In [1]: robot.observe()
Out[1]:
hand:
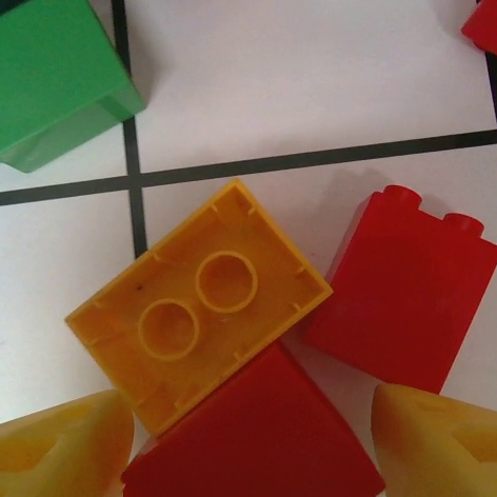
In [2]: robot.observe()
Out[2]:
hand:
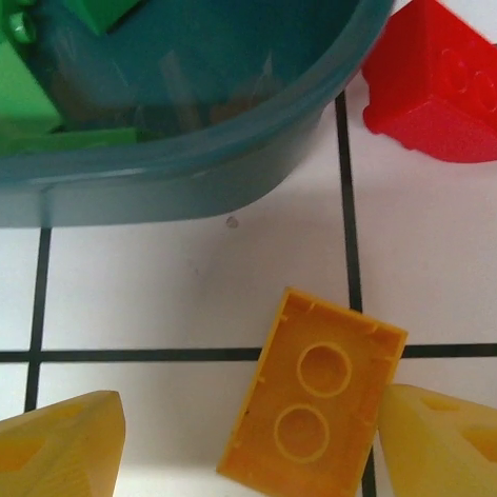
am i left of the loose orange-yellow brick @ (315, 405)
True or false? true
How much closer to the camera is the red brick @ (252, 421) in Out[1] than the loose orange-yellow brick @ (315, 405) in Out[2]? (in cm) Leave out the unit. 3.8
